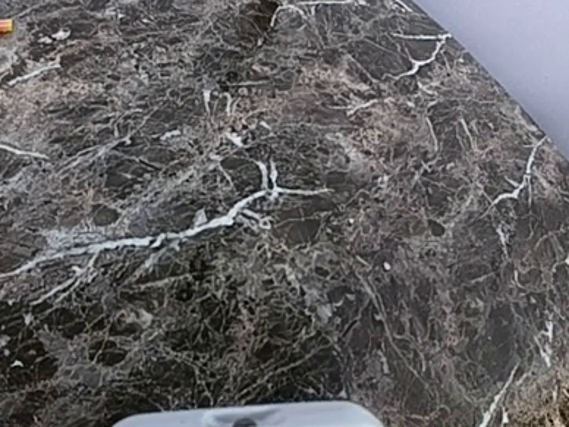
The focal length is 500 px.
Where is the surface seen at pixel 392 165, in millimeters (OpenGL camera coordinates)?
(88, 40, -406)

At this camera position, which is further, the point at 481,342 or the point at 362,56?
the point at 362,56

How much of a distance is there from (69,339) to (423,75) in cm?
43.0

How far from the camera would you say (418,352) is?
31.6 centimetres

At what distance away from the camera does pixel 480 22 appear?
63.2 cm

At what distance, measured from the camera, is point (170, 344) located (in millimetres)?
259

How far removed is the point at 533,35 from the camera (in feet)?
1.92

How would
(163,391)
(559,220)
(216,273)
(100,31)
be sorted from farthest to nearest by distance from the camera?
(559,220), (100,31), (216,273), (163,391)

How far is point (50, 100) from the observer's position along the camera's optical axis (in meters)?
0.32

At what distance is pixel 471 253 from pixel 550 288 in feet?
0.32

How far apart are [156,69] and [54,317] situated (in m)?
0.21

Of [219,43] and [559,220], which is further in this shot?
[559,220]

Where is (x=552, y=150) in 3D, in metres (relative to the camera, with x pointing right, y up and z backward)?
(0.321, 0.080, -0.544)

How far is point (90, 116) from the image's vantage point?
0.32 metres

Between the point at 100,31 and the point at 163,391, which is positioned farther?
the point at 100,31

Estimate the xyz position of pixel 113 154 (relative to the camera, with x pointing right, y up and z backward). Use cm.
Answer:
(-10.9, 3.9, -31.0)

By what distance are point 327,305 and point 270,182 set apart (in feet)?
0.31

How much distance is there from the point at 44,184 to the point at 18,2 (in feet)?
0.64

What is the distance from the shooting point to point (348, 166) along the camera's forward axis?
0.38 m

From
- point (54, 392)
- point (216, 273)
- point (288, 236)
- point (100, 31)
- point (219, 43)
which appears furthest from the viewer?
point (219, 43)

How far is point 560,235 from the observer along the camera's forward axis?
0.46m

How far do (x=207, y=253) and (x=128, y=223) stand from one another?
0.05 meters

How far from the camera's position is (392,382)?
0.30 metres
